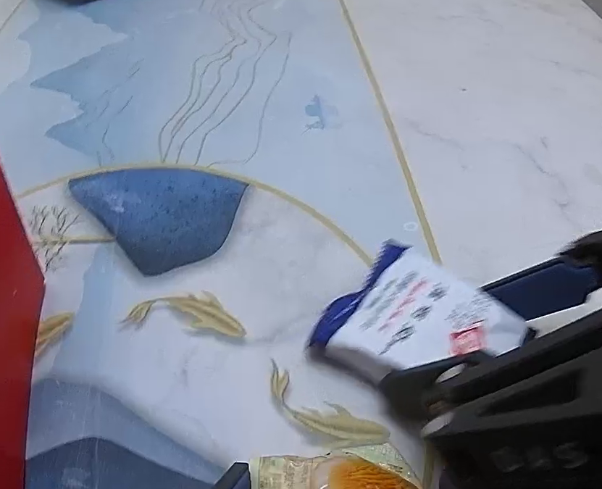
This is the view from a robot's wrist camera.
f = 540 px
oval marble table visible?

Yes.

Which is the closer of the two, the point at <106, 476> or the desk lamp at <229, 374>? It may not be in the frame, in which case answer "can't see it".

can't see it

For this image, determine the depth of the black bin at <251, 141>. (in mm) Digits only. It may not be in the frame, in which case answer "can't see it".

can't see it

